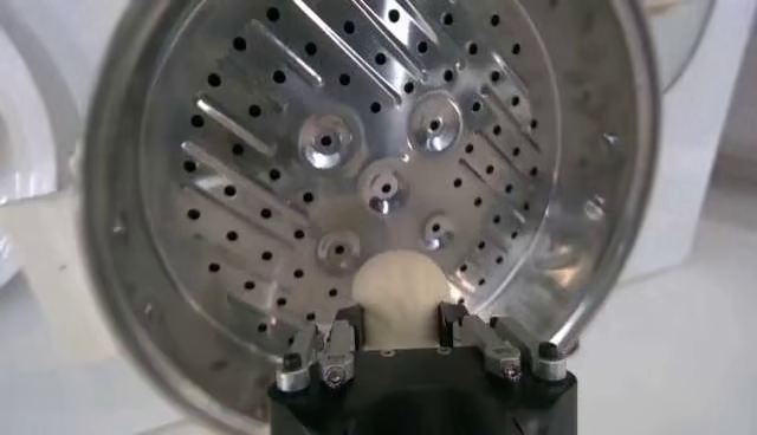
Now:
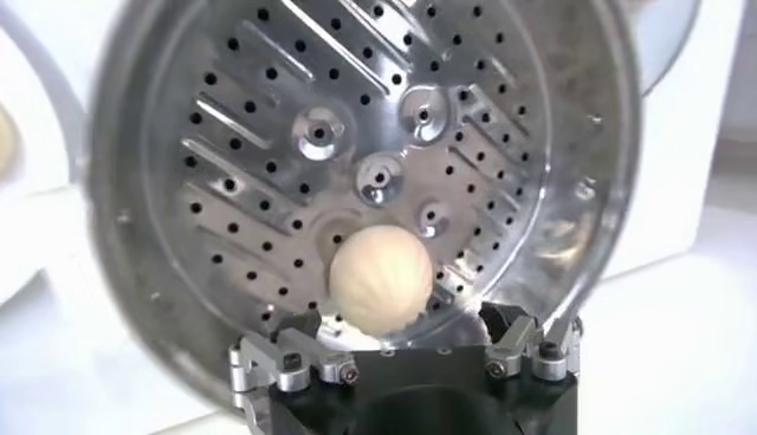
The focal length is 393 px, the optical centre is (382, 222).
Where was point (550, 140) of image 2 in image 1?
[560, 155]
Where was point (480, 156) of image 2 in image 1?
[489, 169]
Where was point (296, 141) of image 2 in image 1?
[302, 148]
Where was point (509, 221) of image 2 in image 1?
[514, 236]
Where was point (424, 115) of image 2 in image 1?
[434, 125]
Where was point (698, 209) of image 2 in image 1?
[693, 223]
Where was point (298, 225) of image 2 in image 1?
[300, 234]
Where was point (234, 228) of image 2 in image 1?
[233, 237]
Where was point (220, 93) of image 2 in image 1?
[224, 96]
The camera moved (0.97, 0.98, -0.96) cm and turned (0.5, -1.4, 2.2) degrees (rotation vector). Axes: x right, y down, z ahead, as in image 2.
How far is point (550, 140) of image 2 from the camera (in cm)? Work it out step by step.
In image 1: (560, 155)
Lens distortion: small
Without the rotation = (560, 155) rotated by (-0.5, 1.4, -2.2) degrees = (569, 151)
Shift in x = 569 − 550 = 19 px
Pixels from centre = 569 − 382 = 187 px
Depth = (focal length × move right − pixels from centre × move ahead) / shift = (393 × 0.97 − 187 × (-0.96)) / 19 = (381.21 − (-179.52)) / 19 = 560.73 / 19 = 29.5 cm
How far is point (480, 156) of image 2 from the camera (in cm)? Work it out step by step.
In image 1: (489, 169)
Lens distortion: small
Without the rotation = (489, 169) rotated by (-0.5, 1.4, -2.2) degrees = (497, 168)
Shift in x = 497 − 480 = 17 px
Pixels from centre = 497 − 382 = 115 px
Depth = (focal length × move right − pixels from centre × move ahead) / shift = (393 × 0.97 − 115 × (-0.96)) / 17 = (381.21 − (-110.4)) / 17 = 491.61 / 17 = 28.9 cm
